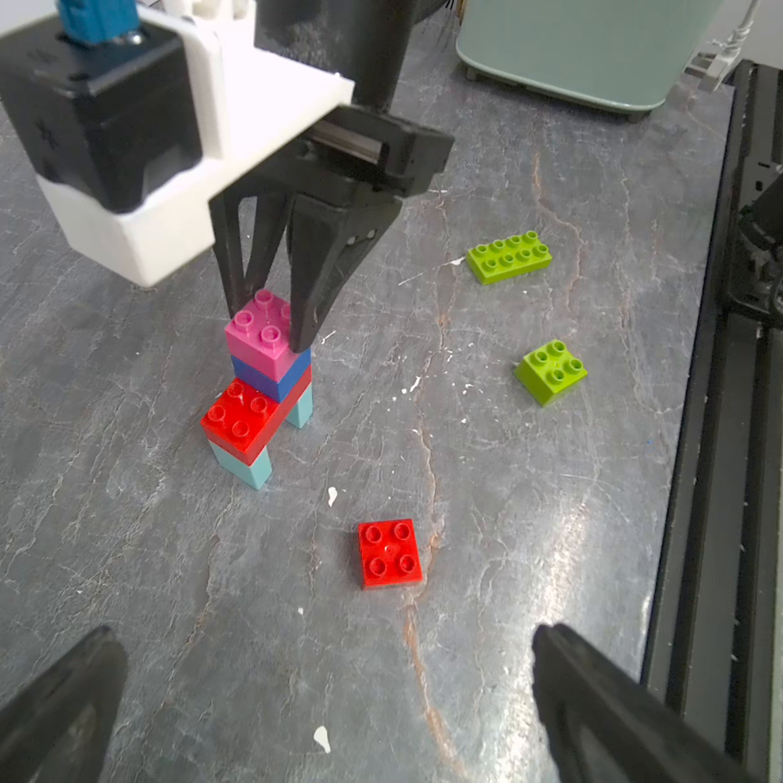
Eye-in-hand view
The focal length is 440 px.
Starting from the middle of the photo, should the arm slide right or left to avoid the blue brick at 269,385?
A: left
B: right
B: right
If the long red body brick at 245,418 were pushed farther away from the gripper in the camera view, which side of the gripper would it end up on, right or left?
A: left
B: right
A: left
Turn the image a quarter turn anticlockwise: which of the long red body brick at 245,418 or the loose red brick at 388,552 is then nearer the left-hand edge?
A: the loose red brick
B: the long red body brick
B: the long red body brick
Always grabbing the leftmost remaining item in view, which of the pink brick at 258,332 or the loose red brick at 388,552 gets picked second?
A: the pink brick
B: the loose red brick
B: the loose red brick
